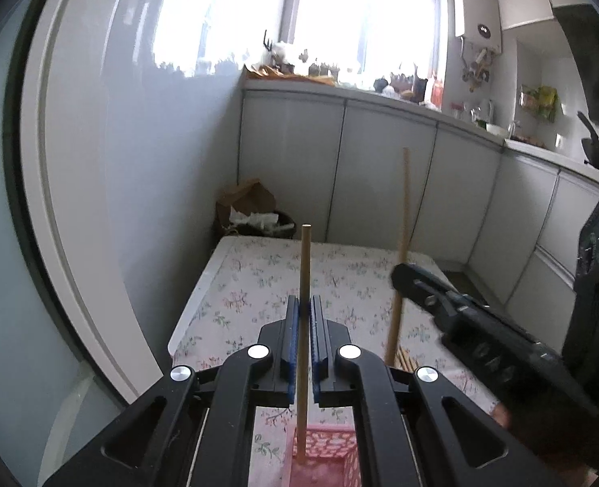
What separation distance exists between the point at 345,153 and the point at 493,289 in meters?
0.928

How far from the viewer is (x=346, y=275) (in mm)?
542

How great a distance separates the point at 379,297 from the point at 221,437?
484 mm

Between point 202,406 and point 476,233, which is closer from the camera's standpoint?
point 202,406

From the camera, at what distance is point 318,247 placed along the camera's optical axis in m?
0.634

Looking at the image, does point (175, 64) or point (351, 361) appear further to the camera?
point (175, 64)

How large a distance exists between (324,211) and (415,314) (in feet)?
2.186

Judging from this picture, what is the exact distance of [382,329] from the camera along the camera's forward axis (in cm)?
41.0

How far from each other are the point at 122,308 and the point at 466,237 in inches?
52.89

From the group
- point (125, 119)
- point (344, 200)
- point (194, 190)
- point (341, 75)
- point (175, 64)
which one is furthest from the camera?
point (341, 75)

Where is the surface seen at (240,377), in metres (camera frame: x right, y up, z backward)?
(-0.018, -0.041, -0.067)

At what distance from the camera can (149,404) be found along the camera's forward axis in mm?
51

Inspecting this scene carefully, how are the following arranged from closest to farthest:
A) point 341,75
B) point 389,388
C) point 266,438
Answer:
point 389,388 → point 266,438 → point 341,75

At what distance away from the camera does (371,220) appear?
104.6cm

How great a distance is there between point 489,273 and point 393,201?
61.5 cm

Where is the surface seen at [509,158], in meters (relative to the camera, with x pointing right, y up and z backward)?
(0.969, 0.395, -0.798)

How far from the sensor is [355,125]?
0.870m

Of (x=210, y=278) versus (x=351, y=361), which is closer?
(x=351, y=361)

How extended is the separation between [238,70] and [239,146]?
1.036ft

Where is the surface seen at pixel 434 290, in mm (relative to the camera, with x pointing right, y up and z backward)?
(73, -26, -121)

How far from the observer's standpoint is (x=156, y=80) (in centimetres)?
31.6

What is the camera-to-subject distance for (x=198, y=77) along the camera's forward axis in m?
0.468

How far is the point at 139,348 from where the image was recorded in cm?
21.9
